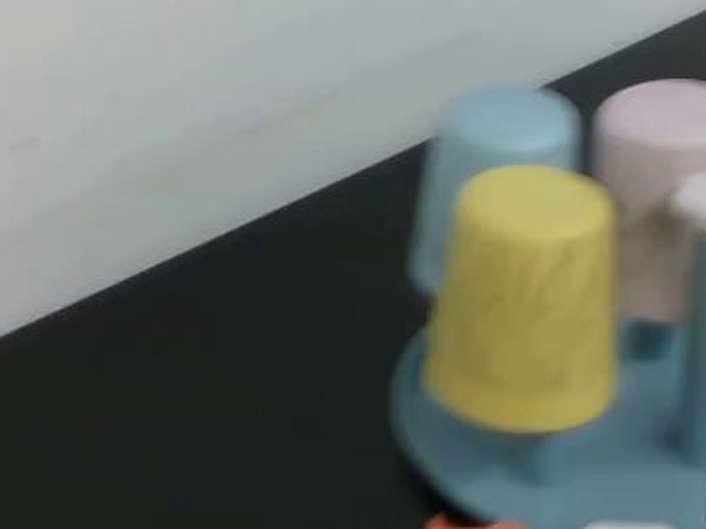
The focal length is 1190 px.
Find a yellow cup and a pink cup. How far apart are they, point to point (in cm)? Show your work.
Yellow cup: at (520, 339), depth ≈ 48.9 cm
Pink cup: at (667, 128), depth ≈ 53.7 cm
Gap across the image ≈ 11.5 cm
Depth gap = 53.7 − 48.9 = 4.8 cm
Total distance = √(gap across the image² + depth gap²) = √(11.5² + 4.8²) = 12.5 cm
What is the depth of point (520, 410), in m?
0.503
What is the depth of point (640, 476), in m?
0.567
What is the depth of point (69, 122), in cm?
64.4
